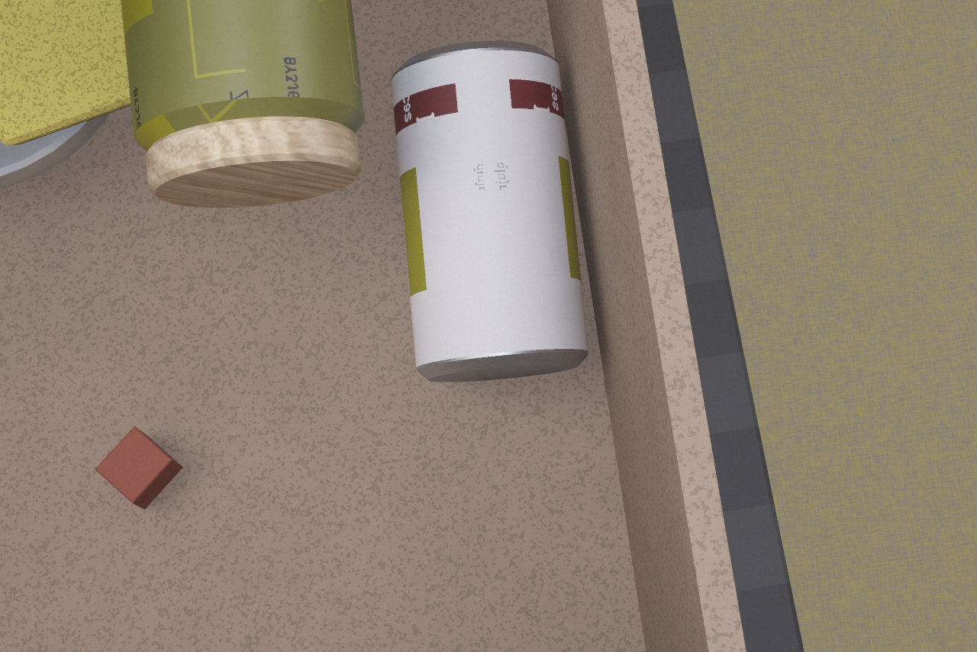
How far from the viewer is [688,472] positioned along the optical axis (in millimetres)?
415

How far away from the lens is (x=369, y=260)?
1.984 feet

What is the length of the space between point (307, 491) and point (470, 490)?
6.5cm

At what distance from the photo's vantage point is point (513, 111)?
54.0 centimetres

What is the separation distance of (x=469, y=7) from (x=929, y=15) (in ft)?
3.591

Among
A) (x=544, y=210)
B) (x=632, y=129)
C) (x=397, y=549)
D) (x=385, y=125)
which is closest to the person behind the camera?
(x=632, y=129)

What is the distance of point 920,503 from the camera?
4.800 ft

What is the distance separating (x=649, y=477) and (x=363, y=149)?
0.211 meters

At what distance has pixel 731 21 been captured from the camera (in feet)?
5.219

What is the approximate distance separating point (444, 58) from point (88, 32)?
130 mm

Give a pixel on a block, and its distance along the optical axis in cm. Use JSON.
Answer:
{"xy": [139, 468], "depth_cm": 56.3}

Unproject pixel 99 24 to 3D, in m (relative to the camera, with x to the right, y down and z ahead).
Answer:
(-0.141, -0.109, 0.531)

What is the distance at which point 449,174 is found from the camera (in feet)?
1.764

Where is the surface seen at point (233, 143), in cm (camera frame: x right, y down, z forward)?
(-8.2, -5.9, 47.3)

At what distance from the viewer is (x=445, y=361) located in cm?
53.5

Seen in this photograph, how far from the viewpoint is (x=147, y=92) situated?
48.5cm

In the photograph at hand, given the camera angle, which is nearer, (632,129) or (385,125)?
(632,129)
